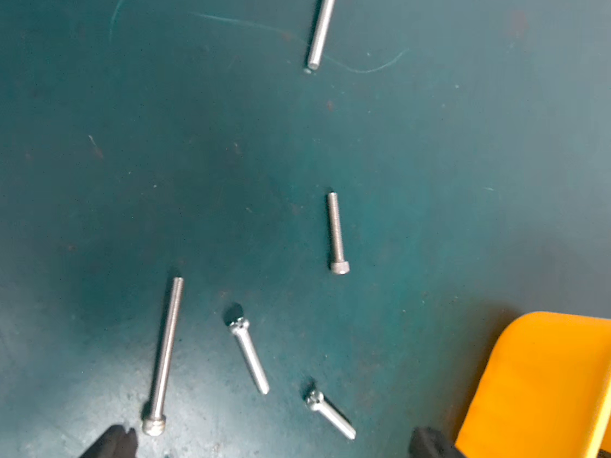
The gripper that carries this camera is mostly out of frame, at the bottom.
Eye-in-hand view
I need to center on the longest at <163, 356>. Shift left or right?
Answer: left
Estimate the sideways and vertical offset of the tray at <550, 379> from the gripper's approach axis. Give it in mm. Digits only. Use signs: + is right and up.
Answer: +136, -50
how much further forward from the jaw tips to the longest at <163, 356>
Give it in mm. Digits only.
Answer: 42
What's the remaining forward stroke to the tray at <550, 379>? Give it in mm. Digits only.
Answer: 70
